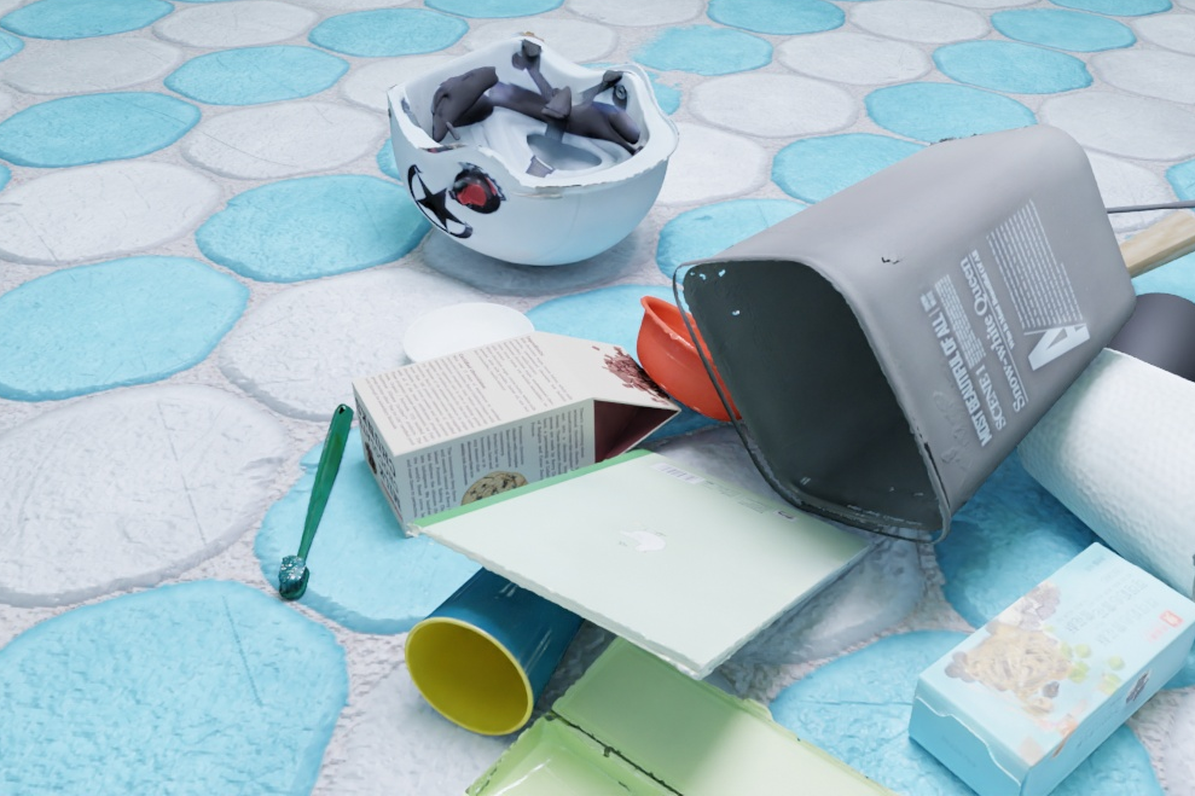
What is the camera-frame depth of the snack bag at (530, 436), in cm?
78.5
